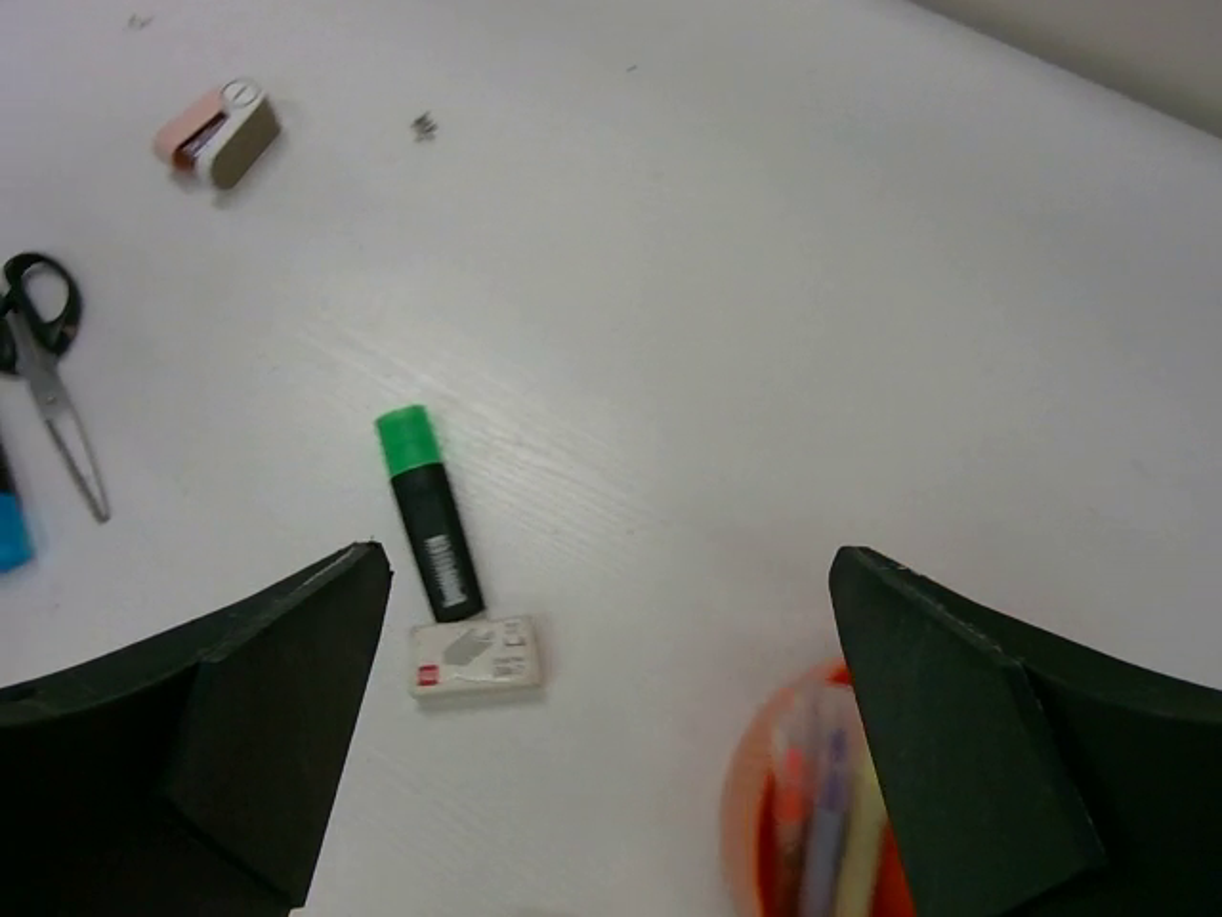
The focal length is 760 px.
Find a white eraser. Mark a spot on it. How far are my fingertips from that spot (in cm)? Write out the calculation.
Where the fingertips would meet: pixel (604, 561), depth ≈ 14.9 cm
White eraser: pixel (468, 658), depth ≈ 32.3 cm
Forward = object depth - fingertip depth = 32.3 - 14.9 = 17.4 cm
Right of the fingertips ≈ -5.8 cm
Down from the fingertips ≈ 6.6 cm
Distance = √(forward² + right² + down²) = √(17.4² + (-5.8)² + 6.6²) = 19.5 cm
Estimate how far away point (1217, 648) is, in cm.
35.1
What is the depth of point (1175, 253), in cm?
42.8
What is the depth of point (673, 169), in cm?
43.6
